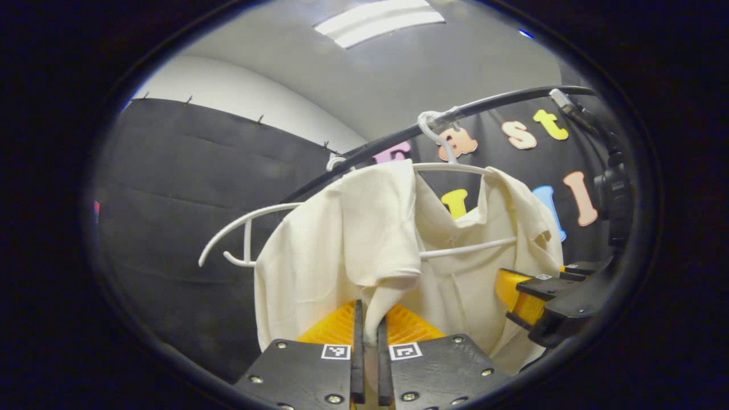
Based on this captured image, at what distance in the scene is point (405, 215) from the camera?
0.399 feet

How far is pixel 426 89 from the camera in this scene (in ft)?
5.371

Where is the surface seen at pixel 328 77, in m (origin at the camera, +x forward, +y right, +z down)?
(1.540, -0.393, -1.673)

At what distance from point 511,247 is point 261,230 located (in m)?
0.952

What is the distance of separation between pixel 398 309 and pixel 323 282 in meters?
0.061

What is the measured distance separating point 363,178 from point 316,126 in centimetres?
186.5

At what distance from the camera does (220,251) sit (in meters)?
0.631

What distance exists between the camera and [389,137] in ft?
0.805

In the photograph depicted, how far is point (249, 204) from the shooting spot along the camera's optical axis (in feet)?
2.667

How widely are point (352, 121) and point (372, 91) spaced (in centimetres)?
60.4

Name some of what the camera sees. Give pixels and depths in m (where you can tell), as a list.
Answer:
- cream-coloured short-sleeved cloth shirt (353, 239): 0.138 m
- white plastic hanger (461, 249)
- bright light panel (380, 24)
- black curved rail (495, 102): 0.149 m

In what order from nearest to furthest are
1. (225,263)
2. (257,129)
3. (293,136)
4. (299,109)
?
(225,263) → (257,129) → (293,136) → (299,109)

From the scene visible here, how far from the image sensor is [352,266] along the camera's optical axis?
0.130 meters

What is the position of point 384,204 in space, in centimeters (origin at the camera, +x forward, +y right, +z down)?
(13.7, 1.6, -0.3)

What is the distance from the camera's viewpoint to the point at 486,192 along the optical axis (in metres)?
0.171

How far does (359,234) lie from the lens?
13.8 centimetres

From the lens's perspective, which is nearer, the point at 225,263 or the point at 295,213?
the point at 295,213

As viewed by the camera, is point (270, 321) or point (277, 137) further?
point (277, 137)
